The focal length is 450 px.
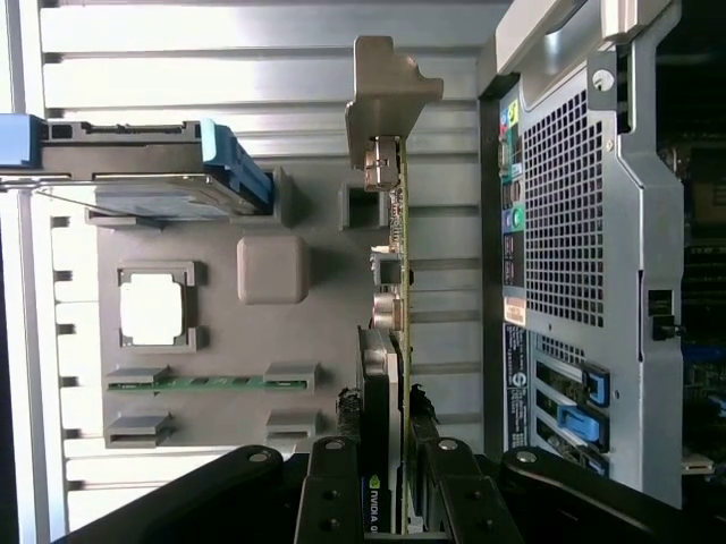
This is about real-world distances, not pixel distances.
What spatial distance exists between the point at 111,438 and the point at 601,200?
333 millimetres

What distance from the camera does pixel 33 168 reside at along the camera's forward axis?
173 mm

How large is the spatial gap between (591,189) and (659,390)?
3.60 inches

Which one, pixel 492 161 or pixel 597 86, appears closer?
pixel 597 86

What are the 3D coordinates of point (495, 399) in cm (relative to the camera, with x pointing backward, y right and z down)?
(-32.6, 9.7, 9.0)

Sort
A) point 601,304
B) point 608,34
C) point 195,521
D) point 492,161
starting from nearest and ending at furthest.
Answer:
point 195,521, point 608,34, point 601,304, point 492,161

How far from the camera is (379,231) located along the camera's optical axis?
0.33m

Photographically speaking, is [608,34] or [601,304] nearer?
[608,34]

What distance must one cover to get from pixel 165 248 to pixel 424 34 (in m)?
0.25

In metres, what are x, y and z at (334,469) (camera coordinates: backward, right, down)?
(-0.093, -0.006, 0.040)

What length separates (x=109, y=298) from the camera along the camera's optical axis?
0.32 meters

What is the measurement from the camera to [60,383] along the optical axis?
0.33 metres

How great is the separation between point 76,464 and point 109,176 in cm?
26.9

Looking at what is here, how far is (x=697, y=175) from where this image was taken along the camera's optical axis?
318 millimetres

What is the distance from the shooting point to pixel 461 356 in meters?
0.34

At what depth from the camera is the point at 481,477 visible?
0.09 m

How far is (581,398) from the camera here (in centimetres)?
21.6

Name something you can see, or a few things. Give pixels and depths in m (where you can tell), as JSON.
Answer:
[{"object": "gpu", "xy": [399, 226]}, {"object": "grey holder tray", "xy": [271, 269], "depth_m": 0.188}]
